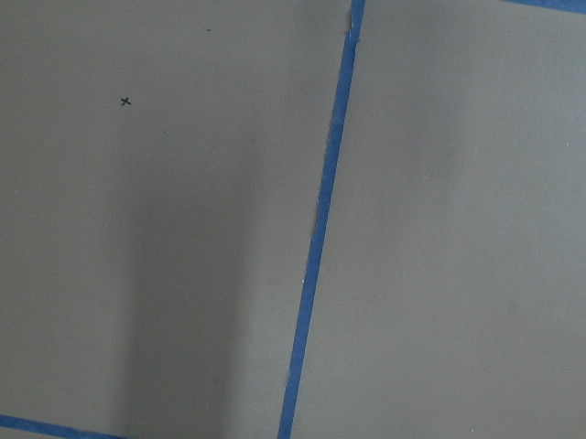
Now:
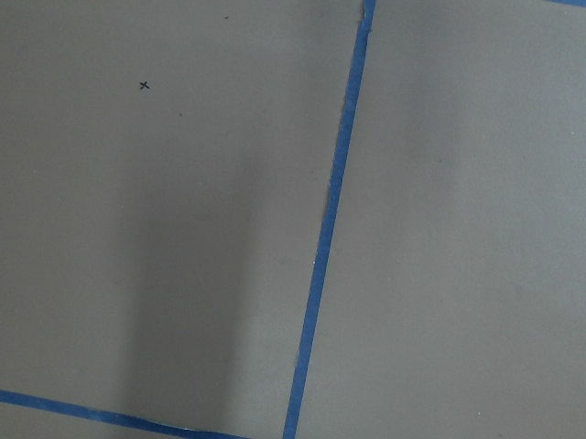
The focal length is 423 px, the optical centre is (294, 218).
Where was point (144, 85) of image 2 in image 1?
[125, 101]
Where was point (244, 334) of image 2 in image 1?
[233, 354]
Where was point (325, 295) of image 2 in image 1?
[315, 314]
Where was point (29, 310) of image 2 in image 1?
[15, 333]
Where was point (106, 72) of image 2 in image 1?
[86, 89]
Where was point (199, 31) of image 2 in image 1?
[181, 44]
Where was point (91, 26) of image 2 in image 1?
[69, 40]
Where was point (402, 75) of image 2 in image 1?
[391, 87]
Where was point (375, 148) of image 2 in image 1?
[365, 163]
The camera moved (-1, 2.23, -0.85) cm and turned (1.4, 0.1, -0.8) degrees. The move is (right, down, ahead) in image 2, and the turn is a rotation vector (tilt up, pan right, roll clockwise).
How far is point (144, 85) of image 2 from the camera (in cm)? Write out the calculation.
Match in image 1: (125, 101)
Lens distortion: small
Corrected for the turn = (125, 101) rotated by (-1.4, -0.1, 0.8) degrees = (127, 110)
Shift in y = 110 - 85 = 25 px
Pixels from centre = 110 - 218 = -108 px
Depth = (focal length * move down - pixels from centre * move ahead) / shift = (423 * 2.23 - (-108) * (-0.85)) / 25 = (943.29 - 91.8) / 25 = 851.49 / 25 = 34.1 cm
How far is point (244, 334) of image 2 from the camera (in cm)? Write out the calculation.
Match in image 1: (233, 354)
Lens distortion: small
Corrected for the turn = (233, 354) rotated by (-1.4, -0.1, 0.8) degrees = (230, 365)
Shift in y = 365 - 334 = 31 px
Pixels from centre = 365 - 218 = 147 px
Depth = (focal length * move down - pixels from centre * move ahead) / shift = (423 * 2.23 - 147 * (-0.85)) / 31 = (943.29 - (-124.95)) / 31 = 1068.24 / 31 = 34.5 cm
